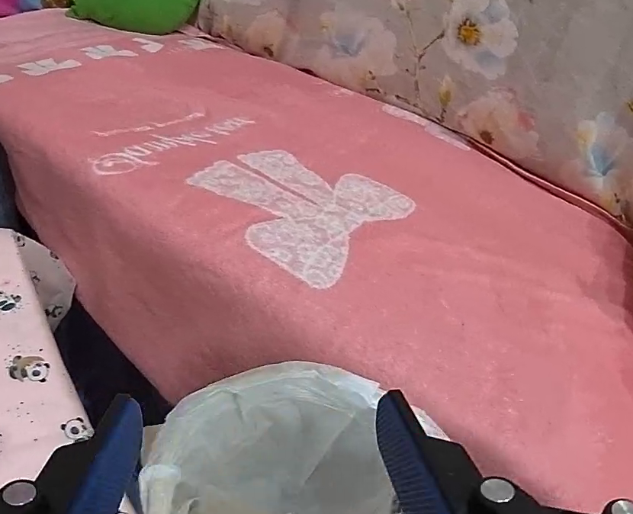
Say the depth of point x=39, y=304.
Approximately 0.385 metres.

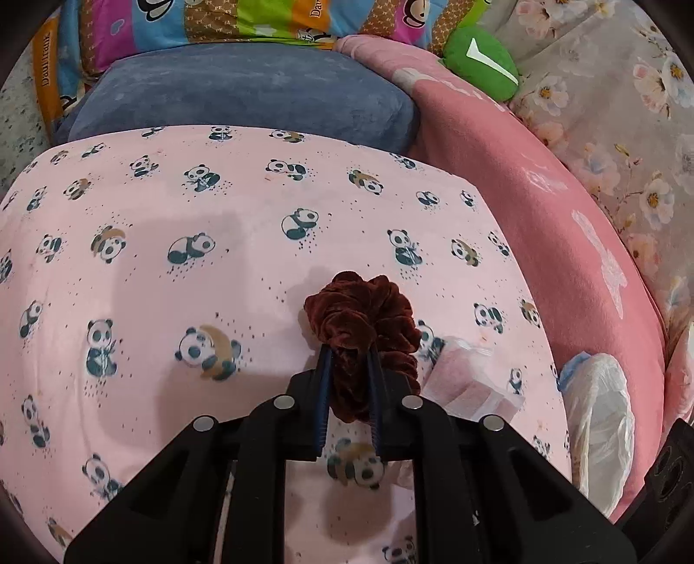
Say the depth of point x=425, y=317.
Approximately 0.185 metres.

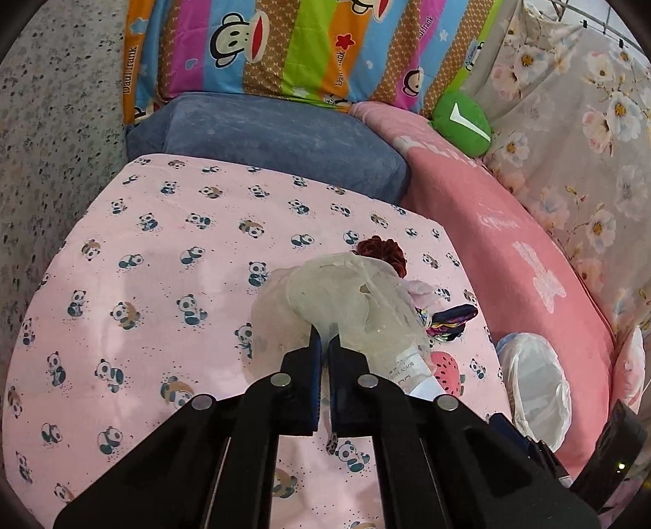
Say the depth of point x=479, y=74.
Approximately 0.857 metres.

